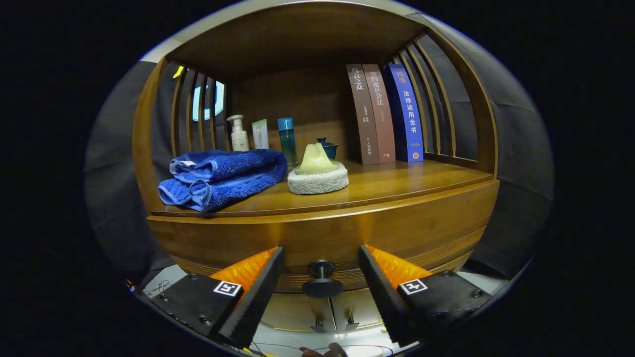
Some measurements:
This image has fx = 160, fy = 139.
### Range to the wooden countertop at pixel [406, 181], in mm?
173 mm

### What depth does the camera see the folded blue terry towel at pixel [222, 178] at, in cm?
16.8 cm

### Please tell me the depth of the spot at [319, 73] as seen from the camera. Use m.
0.386 m

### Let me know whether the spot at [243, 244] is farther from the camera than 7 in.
no

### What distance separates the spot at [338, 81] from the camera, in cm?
39.6 cm

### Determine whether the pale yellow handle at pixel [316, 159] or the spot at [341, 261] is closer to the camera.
the spot at [341, 261]

